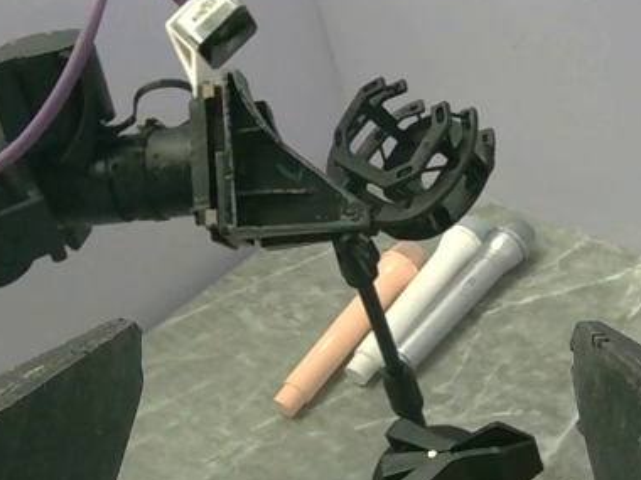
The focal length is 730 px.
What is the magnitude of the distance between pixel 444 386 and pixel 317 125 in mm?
460

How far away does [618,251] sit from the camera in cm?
75.8

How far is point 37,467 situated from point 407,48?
2.652 ft

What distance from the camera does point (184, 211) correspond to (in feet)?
1.472

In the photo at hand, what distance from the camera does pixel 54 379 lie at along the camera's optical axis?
116 millimetres

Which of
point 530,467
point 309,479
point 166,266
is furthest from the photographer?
point 166,266

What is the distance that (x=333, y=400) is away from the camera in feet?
2.342

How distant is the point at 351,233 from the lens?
1.430 feet

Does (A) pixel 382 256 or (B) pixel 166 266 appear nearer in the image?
(A) pixel 382 256

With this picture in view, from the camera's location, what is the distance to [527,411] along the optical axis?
2.085ft

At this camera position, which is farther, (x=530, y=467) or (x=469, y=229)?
(x=469, y=229)

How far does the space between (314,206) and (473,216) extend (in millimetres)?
478

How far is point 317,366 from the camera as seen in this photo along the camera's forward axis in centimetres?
72.0

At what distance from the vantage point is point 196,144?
42.2 centimetres

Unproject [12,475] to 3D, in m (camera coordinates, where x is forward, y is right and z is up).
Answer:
(0.103, -0.042, -0.032)

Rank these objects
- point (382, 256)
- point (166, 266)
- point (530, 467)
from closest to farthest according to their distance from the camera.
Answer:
point (530, 467)
point (382, 256)
point (166, 266)

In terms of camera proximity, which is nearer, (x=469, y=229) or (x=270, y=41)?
(x=469, y=229)

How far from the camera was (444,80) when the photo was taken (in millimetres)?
841

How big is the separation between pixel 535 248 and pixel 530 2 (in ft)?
0.874

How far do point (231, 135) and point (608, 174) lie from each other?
45.8 cm

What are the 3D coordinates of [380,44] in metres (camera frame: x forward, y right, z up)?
(0.897, 0.075, 0.240)

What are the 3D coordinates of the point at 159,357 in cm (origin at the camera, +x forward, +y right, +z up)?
(84.1, -17.9, -13.3)

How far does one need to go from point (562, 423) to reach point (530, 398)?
0.040 metres
